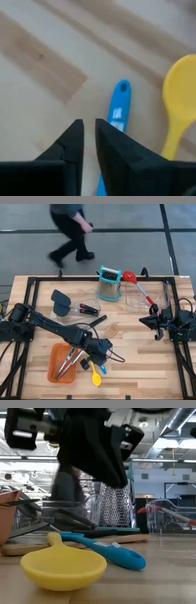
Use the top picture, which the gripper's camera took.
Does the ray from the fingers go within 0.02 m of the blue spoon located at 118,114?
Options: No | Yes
No

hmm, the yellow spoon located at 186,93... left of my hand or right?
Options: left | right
right

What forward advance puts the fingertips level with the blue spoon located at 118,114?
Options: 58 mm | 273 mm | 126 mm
58 mm

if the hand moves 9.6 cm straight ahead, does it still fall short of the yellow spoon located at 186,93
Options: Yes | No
No

